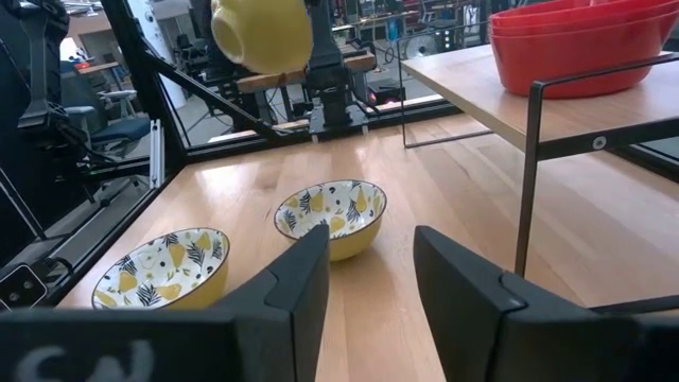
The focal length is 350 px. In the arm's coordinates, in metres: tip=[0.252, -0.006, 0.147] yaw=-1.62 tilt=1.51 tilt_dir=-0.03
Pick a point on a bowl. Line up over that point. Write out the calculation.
Bowl: at (171, 275)
Going straight down, the gripper lands: below the image
Offset right in the image ~ -0.216 m
Offset up in the image ~ 0.209 m
Image right, in the arm's axes = (cos(yaw), sin(yaw)) = (cos(-1.62), sin(-1.62)) = (-0.049, -0.999)
Image up, in the arm's axes = (-sin(yaw), cos(yaw)) = (0.999, -0.049)
Move = offset right * image right + offset up * image up = -0.216 * (-0.049, -0.999) + 0.209 * (0.999, -0.049) = (0.219, 0.206) m
New position = tip + move = (0.252, -0.006) + (0.219, 0.206) = (0.471, 0.200) m
Distance to move = sqrt(0.219**2 + 0.206**2) = 0.301 m
Lined up before moving (within 0.02 m)? 0.301 >= 0.02, so no
